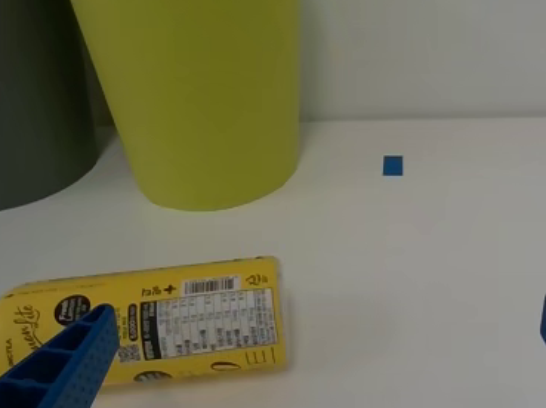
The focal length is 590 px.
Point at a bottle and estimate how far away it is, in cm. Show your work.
Position in the image: (213, 318)
Edges: (125, 273), (135, 380)
Apparent span = √((135 − 125)² + (380 − 273)²) = 107 px
True span ≈ 6.0 cm
Distance from the camera = focal length × true span / apparent span = 590 × 6.0 / 107 = 33.1 cm
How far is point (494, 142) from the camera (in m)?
0.591
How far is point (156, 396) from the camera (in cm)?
33.5
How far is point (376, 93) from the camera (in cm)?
64.2
